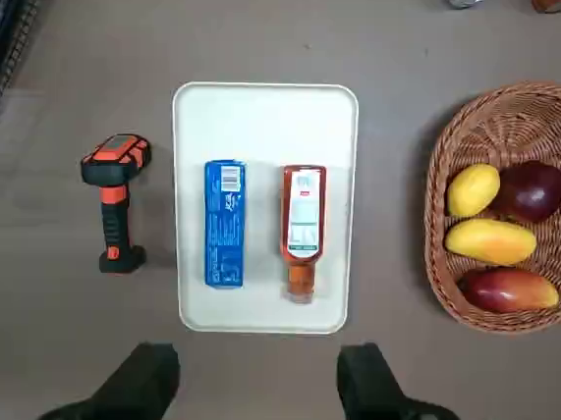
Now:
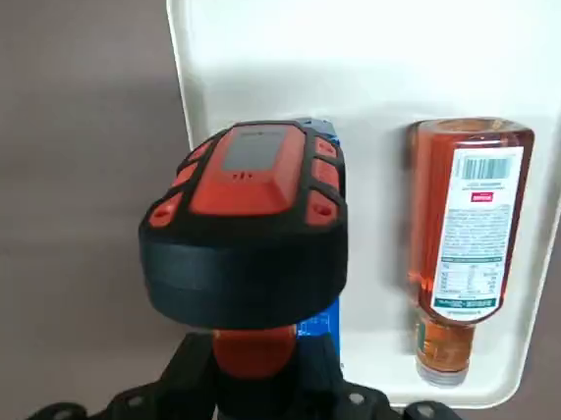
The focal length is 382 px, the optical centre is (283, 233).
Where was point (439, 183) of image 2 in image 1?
[288, 187]
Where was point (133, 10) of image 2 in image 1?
[155, 102]
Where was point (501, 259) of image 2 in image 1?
[316, 224]
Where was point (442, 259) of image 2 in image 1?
[290, 224]
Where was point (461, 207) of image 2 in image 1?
[296, 198]
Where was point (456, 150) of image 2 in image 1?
[292, 172]
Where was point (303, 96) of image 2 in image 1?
[232, 148]
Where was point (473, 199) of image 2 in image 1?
[301, 194]
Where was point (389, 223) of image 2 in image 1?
[274, 216]
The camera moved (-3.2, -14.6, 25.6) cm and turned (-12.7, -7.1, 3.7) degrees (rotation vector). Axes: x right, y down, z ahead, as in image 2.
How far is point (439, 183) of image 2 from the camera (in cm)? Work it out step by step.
In image 1: (288, 187)
Lens distortion: small
With the camera's turn undone = (288, 187) rotated by (12.7, 7.1, -3.7) degrees = (331, 94)
Parallax in x = 331 - 439 = -108 px
Pixels from centre = 331 - 283 = 48 px
Depth = (focal length * move right - pixels from centre * move ahead) / parallax = (382 * (-3.2) - 48 * 25.6) / (-108) = (-1222.4 - 1228.8) / (-108) = -2451.2 / (-108) = 22.7 cm
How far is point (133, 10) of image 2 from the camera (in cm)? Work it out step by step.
In image 1: (155, 102)
Lens distortion: small
With the camera's turn undone = (155, 102) rotated by (12.7, 7.1, -3.7) degrees = (184, 13)
Parallax in x = 184 - 133 = 51 px
Pixels from centre = 184 - 283 = -99 px
Depth = (focal length * move right - pixels from centre * move ahead) / parallax = (382 * (-3.2) - (-99) * 25.6) / 51 = (-1222.4 - (-2534.4)) / 51 = 1312 / 51 = 25.7 cm
